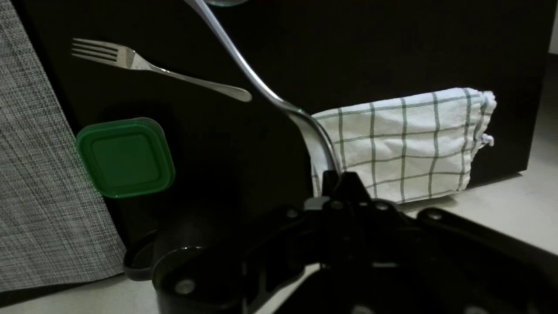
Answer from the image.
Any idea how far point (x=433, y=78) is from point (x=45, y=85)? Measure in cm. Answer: around 43.0 centimeters
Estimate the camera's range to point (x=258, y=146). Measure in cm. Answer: around 40.1 centimeters
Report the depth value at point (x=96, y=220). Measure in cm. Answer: around 40.6 centimeters
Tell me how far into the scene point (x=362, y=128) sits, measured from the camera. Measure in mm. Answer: around 393 millimeters
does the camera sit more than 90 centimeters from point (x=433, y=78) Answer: no
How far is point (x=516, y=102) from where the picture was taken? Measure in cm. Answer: around 41.8 centimeters
